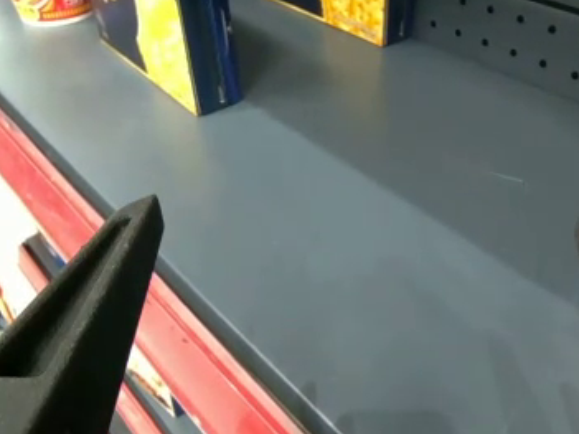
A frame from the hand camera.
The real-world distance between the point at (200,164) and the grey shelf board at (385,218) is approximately 12 cm.
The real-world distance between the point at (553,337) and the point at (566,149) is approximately 15 cm.
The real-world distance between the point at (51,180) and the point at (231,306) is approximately 15 cm.
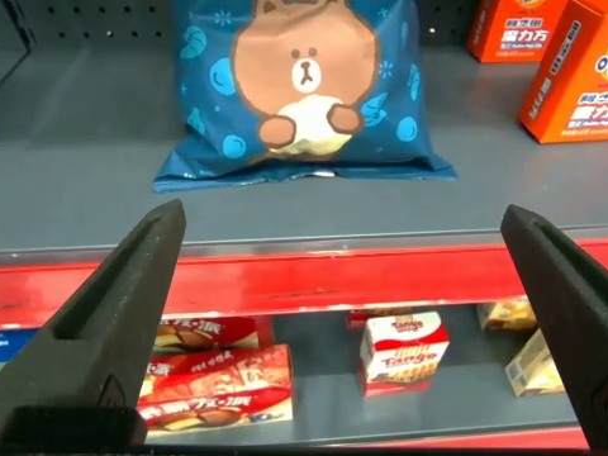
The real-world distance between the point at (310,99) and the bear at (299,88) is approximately 1 cm.
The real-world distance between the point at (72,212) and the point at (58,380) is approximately 24 cm.
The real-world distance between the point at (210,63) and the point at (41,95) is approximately 23 cm.
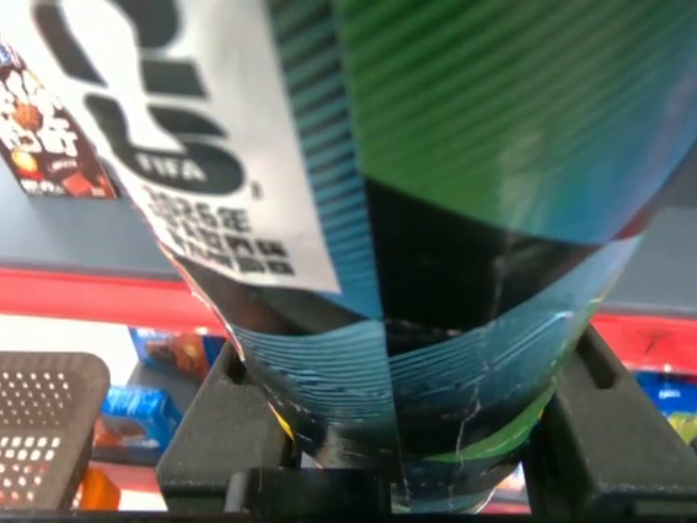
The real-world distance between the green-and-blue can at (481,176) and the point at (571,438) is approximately 5 cm.
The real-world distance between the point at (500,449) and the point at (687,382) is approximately 68 cm.
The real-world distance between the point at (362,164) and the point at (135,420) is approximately 69 cm.
